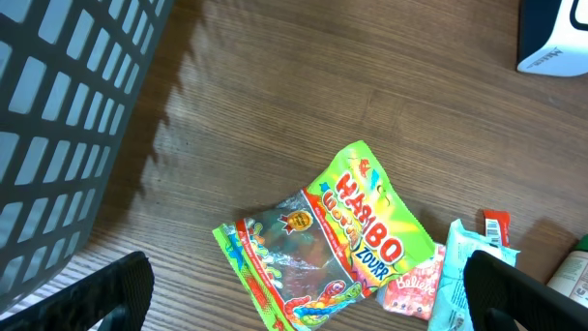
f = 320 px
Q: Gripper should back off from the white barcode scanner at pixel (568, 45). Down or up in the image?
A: down
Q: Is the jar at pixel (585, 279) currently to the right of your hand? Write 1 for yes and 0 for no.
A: 1
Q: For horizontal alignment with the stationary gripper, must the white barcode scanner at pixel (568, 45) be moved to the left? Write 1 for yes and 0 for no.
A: 1
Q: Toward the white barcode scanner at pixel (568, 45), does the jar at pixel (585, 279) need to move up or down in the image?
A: up
